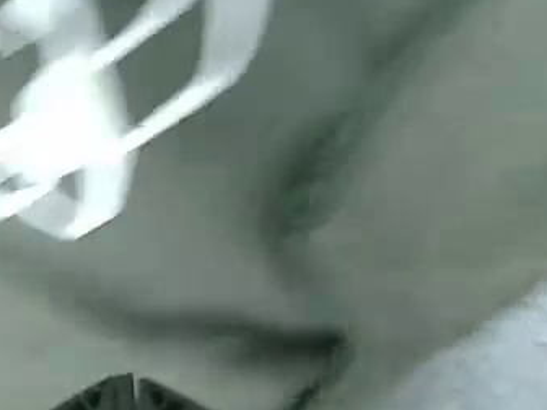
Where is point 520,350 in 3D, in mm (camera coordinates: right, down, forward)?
(65, 39, 205)

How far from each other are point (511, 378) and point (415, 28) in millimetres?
96

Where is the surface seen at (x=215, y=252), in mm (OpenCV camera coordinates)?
(-15, 13, 194)

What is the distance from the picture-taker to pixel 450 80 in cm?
19.0

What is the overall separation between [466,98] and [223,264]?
73 millimetres

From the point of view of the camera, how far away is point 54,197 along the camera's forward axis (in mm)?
188

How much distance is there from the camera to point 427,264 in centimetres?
19.8

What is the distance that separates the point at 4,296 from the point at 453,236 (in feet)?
0.40

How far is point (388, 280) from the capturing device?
0.20m

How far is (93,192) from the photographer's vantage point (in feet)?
0.62

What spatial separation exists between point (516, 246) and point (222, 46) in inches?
3.59

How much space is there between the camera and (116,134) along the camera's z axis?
0.614 ft

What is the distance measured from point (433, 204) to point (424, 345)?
0.04 m

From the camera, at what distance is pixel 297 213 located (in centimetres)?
19.4

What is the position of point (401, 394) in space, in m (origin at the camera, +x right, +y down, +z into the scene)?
(0.035, 0.052, 0.205)

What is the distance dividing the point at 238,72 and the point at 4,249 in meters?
0.08

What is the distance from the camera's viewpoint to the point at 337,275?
197mm

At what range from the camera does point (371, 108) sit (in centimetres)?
19.0
